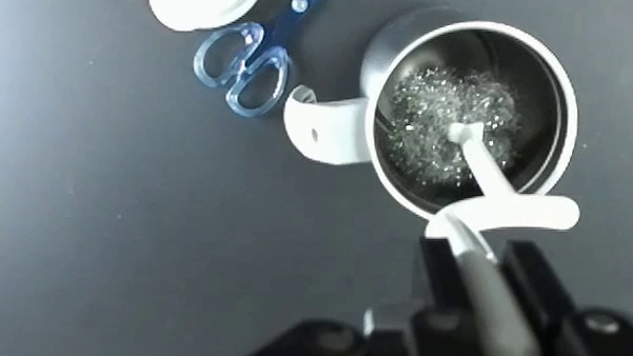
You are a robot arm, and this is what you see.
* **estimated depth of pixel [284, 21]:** 21.2 inches.
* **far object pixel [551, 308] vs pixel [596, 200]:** Pixel [596, 200].
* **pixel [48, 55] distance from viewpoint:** 22.0 inches.
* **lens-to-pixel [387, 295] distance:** 22.8 inches.
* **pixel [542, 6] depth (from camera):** 20.8 inches.
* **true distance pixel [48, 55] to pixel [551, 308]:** 19.5 inches.
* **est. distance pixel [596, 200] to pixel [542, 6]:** 5.7 inches.
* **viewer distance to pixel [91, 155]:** 22.5 inches.
